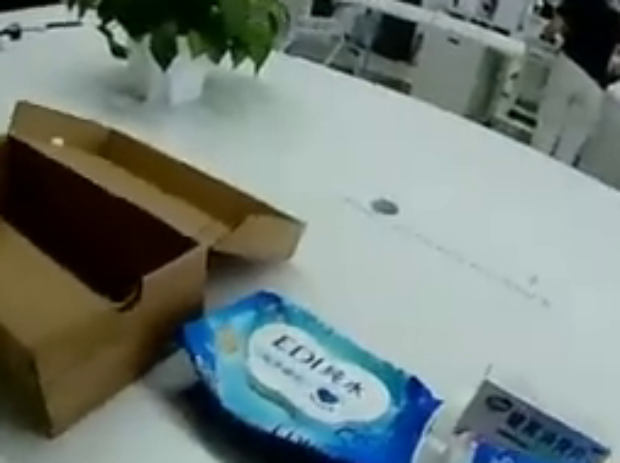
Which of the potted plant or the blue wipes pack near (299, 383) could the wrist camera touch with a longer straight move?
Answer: the potted plant
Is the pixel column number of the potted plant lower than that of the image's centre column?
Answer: yes
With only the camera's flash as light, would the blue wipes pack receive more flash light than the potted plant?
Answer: yes
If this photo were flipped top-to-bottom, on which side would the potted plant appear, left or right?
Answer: left
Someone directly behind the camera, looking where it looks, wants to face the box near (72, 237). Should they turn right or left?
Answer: left
